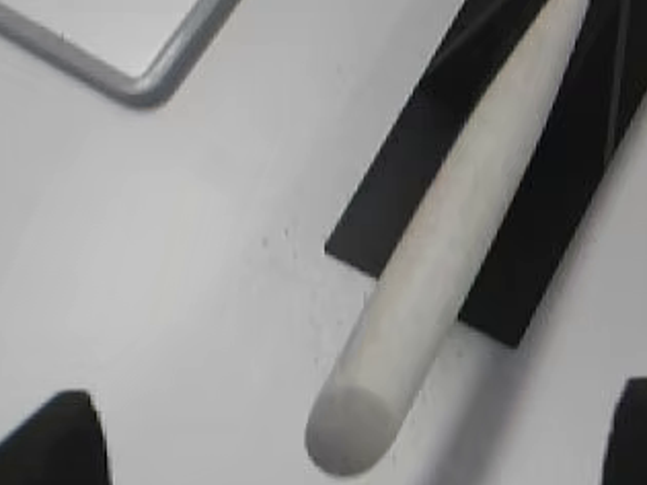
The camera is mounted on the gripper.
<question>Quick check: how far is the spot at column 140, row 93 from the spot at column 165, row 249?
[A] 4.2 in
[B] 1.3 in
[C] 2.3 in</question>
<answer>C</answer>
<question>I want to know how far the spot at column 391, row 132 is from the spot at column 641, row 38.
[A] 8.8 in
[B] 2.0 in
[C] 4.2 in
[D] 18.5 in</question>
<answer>C</answer>
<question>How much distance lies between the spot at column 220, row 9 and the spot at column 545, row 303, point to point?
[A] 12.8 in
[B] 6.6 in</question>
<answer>B</answer>
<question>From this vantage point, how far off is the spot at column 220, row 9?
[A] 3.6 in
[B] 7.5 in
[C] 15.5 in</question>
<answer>C</answer>
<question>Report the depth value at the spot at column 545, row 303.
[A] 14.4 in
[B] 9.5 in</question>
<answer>A</answer>
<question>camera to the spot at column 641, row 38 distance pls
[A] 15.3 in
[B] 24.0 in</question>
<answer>A</answer>
